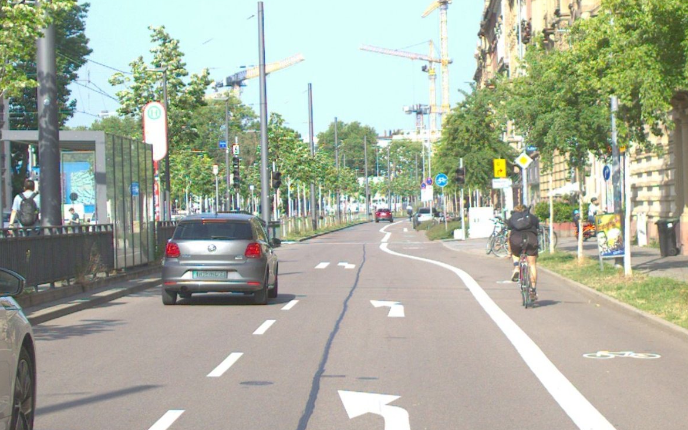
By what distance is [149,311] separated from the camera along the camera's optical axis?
29448 mm

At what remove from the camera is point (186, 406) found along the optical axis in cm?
1566

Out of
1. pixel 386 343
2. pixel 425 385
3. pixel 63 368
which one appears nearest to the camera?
pixel 425 385

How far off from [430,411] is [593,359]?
5.27 m

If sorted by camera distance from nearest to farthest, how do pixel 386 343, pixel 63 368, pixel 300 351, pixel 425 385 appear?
pixel 425 385 → pixel 63 368 → pixel 300 351 → pixel 386 343

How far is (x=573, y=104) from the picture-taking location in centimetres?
3934

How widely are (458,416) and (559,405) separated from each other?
3.74 ft

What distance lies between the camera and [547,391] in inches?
674

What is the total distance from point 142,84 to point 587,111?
11.3 metres

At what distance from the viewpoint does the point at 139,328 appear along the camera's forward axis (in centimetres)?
2518

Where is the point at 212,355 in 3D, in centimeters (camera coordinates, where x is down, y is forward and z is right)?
(145, 2088, -136)

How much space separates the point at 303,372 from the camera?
1881 cm

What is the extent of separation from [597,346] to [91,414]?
852cm

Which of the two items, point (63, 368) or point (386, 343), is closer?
point (63, 368)

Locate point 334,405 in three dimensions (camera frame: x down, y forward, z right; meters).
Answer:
(1.49, 15.87, -0.07)

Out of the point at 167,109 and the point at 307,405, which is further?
the point at 167,109

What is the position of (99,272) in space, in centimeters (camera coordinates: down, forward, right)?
(94, 3337, -406)

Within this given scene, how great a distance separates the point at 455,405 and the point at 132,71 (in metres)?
35.9

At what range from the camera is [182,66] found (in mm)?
50552

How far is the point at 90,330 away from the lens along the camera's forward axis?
983 inches

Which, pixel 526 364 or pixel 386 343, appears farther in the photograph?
pixel 386 343

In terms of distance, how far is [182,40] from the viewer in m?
50.8

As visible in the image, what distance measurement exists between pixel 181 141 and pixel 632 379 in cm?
3039
